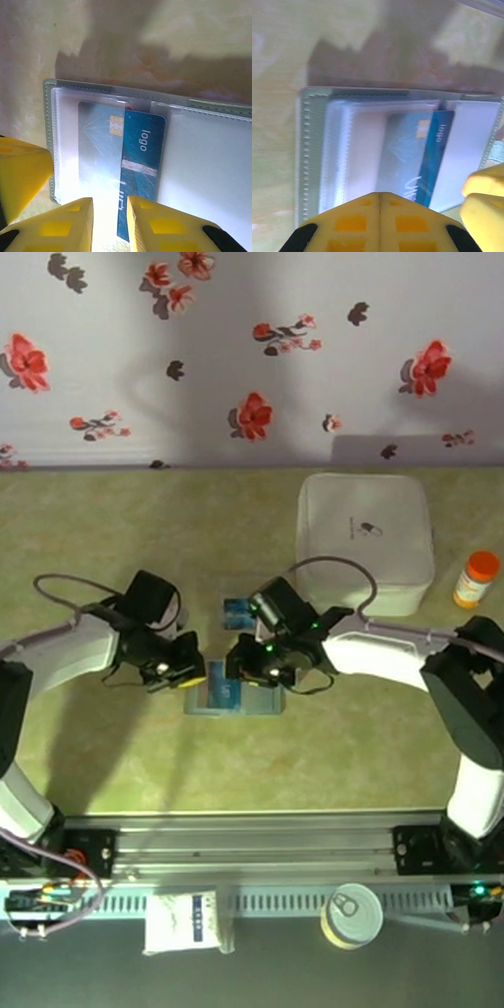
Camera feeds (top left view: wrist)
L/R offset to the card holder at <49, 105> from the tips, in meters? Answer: Approximately 0.043 meters to the left.
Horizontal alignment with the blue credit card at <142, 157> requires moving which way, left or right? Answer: Easy: right.
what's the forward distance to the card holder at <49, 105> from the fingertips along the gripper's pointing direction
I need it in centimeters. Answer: 7.0 centimeters in the pointing direction.
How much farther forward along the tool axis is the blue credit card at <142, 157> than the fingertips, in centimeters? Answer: About 2.3 centimeters.
